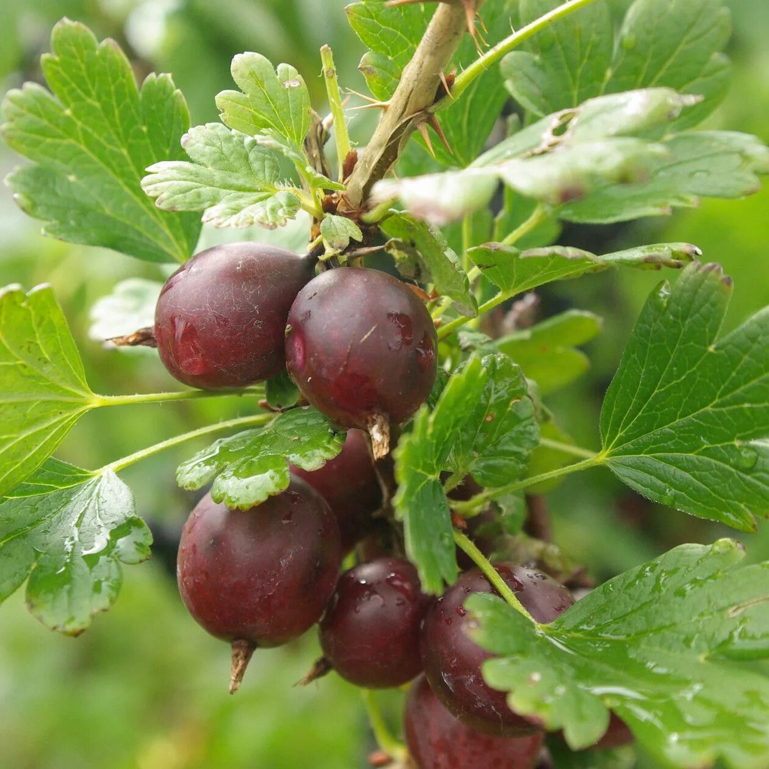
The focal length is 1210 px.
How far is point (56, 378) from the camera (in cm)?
13.4
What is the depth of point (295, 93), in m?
0.126
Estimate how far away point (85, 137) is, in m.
0.147
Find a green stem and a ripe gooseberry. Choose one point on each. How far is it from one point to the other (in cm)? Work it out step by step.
Green stem: at (185, 438), depth ≈ 13.8 cm
Ripe gooseberry: at (258, 568), depth ≈ 12.8 cm
Gap across the image ≈ 1.6 cm
Depth gap = 13.8 - 12.8 = 1.0 cm
Distance = √(gap across the image² + depth gap²) = √(1.6² + 1.0²) = 1.9 cm
